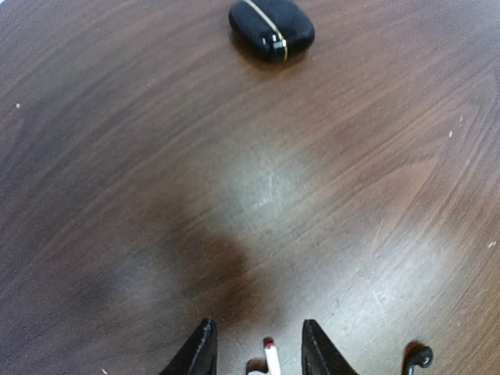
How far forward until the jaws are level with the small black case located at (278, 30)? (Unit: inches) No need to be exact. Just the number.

4

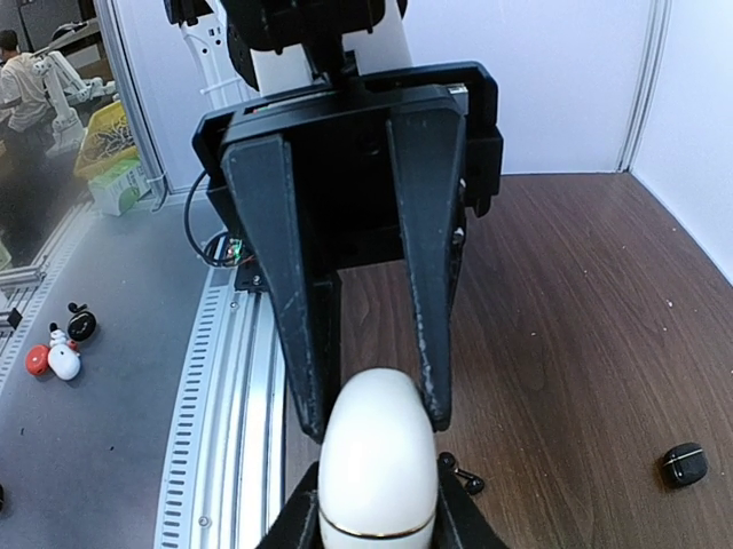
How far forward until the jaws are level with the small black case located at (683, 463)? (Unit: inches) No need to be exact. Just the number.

4

